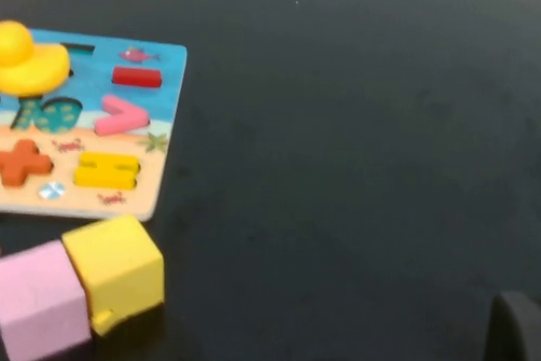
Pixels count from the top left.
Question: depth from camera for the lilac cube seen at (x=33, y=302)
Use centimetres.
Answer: 26.4 centimetres

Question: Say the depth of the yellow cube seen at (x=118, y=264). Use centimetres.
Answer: 28.2 centimetres

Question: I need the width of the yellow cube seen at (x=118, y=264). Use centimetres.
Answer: 3.6 centimetres

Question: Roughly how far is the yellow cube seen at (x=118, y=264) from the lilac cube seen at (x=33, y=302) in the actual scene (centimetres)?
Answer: 3.6 centimetres

